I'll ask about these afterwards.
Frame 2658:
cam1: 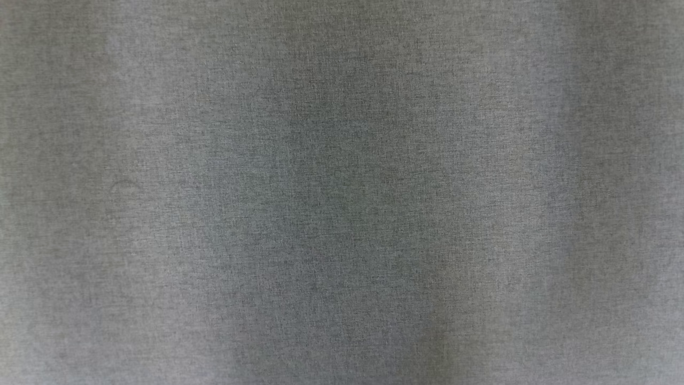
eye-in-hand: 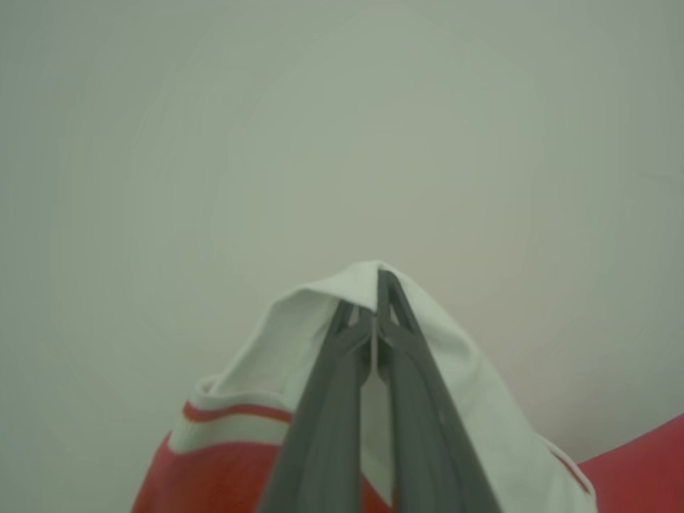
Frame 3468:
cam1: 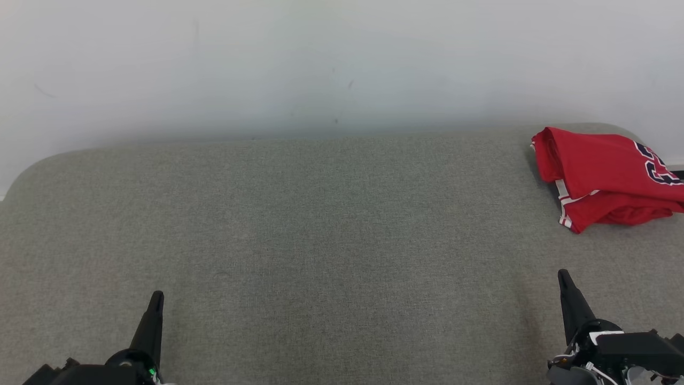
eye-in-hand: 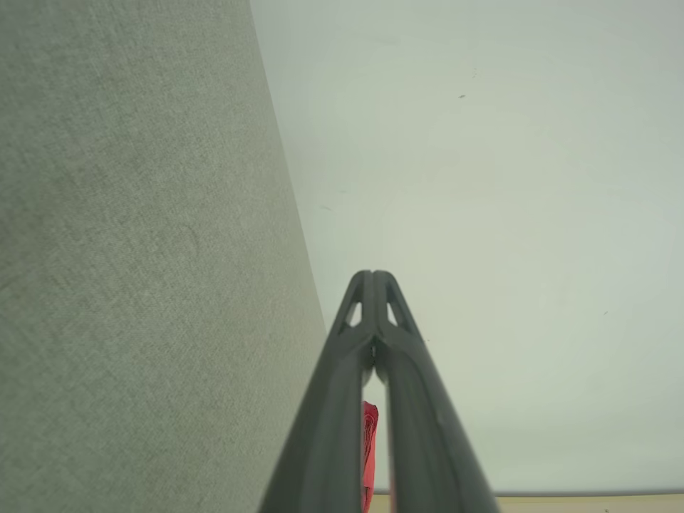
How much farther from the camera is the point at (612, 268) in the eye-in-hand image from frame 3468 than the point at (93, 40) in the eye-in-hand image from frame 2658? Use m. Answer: 0.439 meters.
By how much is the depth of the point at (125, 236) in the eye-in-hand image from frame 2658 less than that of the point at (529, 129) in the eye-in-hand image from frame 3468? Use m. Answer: 0.347 meters.
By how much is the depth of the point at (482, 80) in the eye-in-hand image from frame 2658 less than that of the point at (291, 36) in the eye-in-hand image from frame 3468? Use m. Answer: 0.197 meters.
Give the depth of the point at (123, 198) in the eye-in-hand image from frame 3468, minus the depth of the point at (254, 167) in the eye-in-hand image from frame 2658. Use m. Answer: -0.063 meters.
